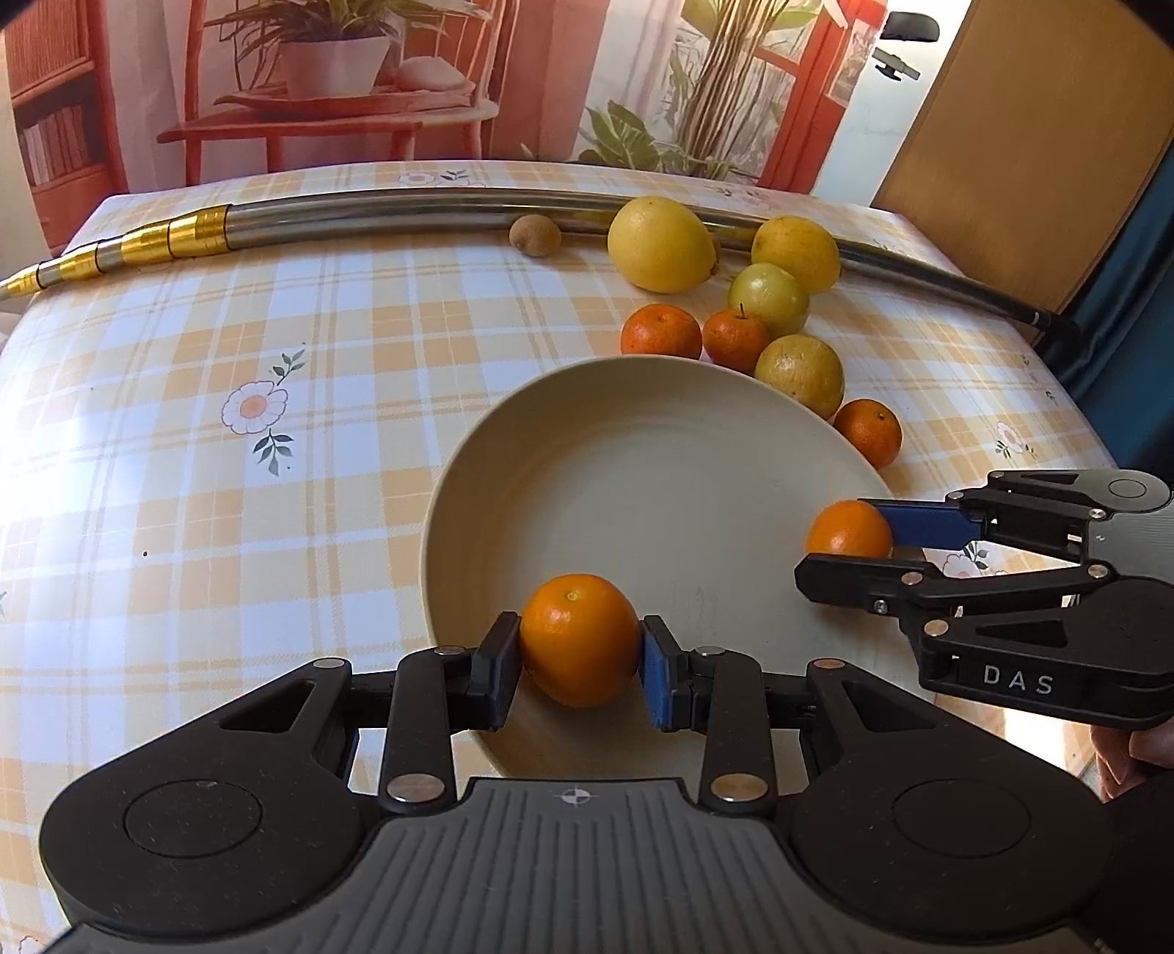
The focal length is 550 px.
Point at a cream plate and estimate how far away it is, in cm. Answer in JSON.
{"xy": [674, 478], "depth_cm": 22.3}
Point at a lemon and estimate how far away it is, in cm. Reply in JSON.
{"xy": [658, 243], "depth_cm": 27.2}
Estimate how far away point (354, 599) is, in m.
0.17
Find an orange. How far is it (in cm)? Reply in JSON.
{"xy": [580, 627], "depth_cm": 13.0}
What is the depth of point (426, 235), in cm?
30.1
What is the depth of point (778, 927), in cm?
3.7
